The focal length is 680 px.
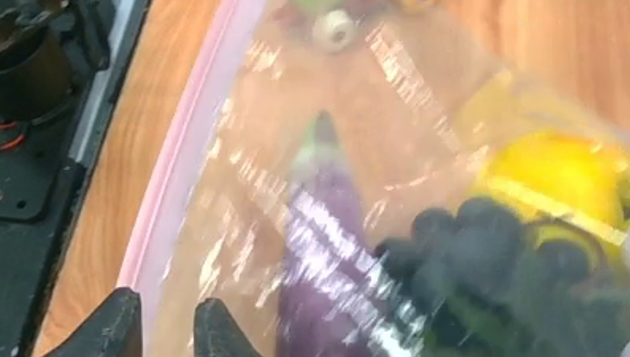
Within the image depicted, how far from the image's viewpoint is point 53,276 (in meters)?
0.40

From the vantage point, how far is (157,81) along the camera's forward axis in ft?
1.58

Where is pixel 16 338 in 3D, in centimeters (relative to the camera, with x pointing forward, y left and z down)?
(37.6, 17.7, 9.5)

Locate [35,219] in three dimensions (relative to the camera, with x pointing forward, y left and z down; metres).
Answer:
(0.416, 0.179, 0.026)

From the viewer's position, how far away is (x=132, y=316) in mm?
125

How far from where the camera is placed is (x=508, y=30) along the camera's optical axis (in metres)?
0.49

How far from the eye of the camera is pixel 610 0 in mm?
498

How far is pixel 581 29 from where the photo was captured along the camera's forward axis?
48.7 cm

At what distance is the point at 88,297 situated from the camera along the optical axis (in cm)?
39.1

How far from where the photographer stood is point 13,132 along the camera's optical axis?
44.8 cm

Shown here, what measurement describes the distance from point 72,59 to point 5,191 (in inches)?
4.35

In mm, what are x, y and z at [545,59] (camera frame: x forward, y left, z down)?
(474, -144, -75)

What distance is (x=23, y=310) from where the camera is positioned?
0.39 metres
